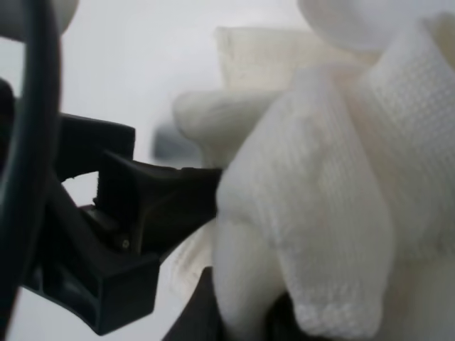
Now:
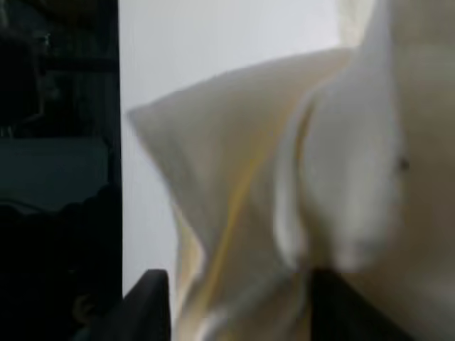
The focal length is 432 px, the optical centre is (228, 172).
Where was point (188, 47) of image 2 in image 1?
[68, 93]
